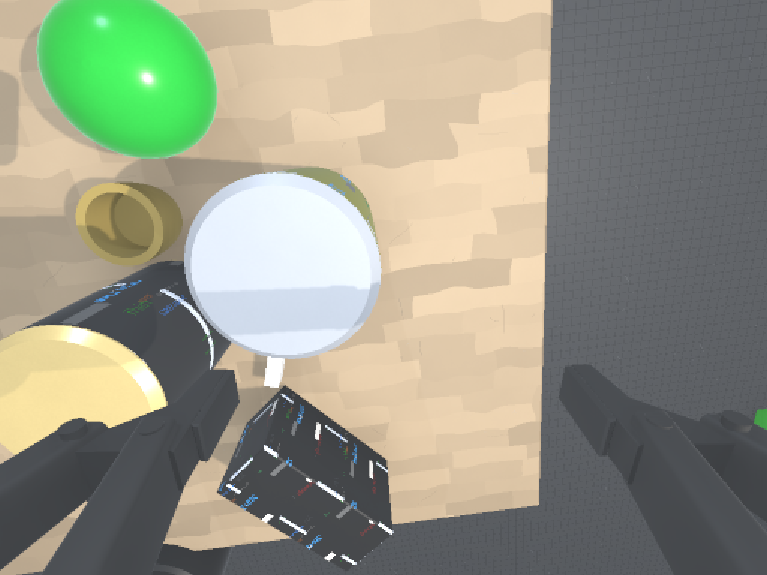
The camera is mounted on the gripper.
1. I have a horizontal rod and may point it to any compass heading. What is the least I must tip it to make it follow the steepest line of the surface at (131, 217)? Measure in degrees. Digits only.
0
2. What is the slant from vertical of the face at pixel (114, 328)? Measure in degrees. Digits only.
0
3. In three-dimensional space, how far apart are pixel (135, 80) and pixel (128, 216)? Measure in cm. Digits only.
10
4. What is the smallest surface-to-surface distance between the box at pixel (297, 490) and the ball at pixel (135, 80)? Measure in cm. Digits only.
16
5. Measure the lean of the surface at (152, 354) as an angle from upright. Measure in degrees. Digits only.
0
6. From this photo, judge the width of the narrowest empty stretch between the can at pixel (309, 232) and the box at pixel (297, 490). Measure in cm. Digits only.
8
